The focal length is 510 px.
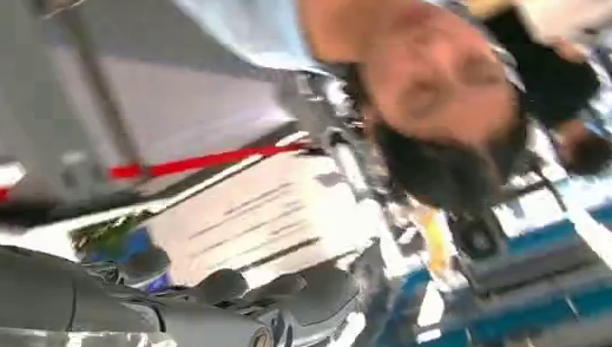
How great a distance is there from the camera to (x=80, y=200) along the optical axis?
3.648 ft

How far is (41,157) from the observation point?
1114mm

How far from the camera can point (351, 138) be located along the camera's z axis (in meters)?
1.789

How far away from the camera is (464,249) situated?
1684mm
